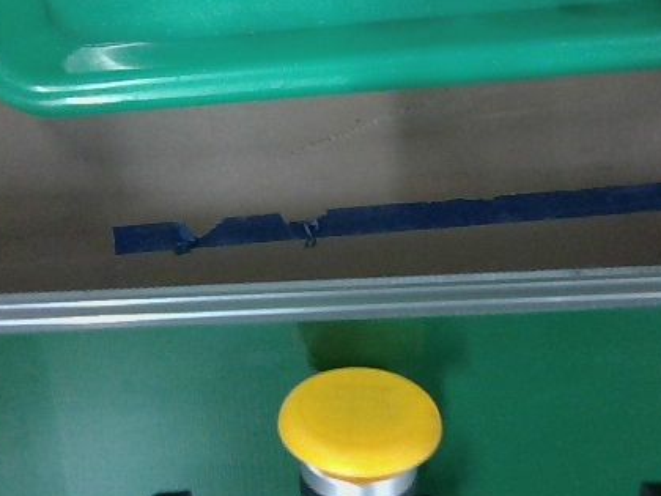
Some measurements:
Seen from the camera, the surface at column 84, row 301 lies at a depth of 20.6 cm.
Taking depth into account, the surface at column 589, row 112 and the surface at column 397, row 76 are 7.2 cm apart.
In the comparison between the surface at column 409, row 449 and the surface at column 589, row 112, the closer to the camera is the surface at column 409, row 449.
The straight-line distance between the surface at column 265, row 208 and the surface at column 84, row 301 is 7.3 cm.
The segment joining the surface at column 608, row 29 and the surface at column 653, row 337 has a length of 9.4 cm.
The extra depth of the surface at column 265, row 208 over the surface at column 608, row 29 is 3.7 cm.
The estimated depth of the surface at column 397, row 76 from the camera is 21.7 cm.
